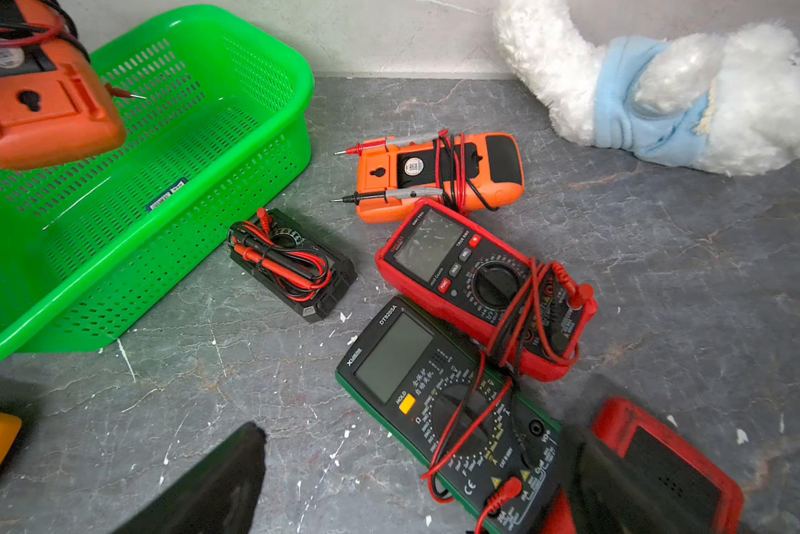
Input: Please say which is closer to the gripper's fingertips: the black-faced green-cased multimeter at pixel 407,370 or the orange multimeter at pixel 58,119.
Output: The black-faced green-cased multimeter.
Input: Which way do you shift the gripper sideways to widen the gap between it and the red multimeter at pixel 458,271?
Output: Left.
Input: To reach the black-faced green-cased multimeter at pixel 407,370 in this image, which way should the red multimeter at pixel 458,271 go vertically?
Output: Down.
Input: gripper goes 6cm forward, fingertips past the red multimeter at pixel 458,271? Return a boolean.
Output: False
